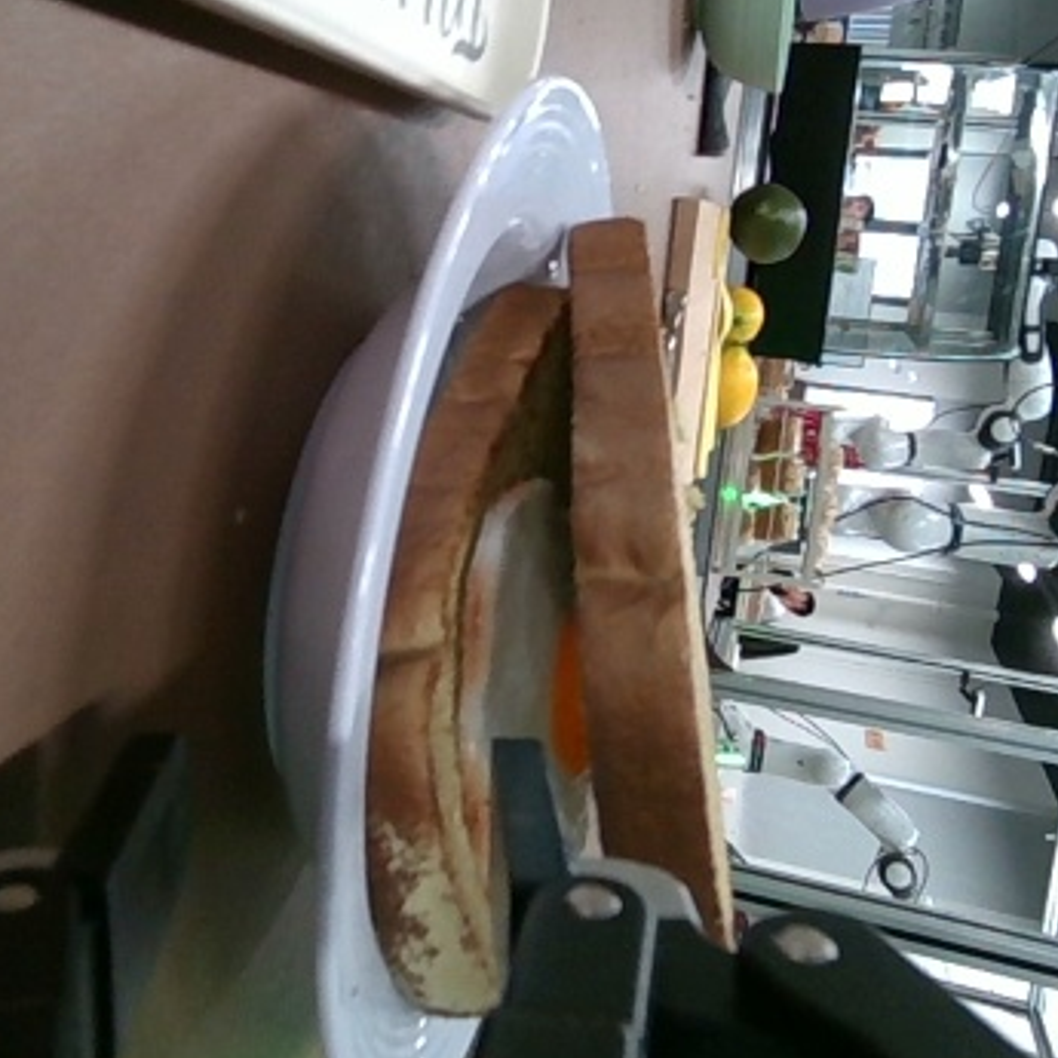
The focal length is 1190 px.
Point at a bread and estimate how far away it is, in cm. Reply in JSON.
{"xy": [651, 719], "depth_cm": 19.8}
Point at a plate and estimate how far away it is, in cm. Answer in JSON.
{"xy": [317, 578], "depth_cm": 18.4}
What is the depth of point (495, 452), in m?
0.237
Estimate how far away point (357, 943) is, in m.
0.187
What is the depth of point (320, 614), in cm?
18.3
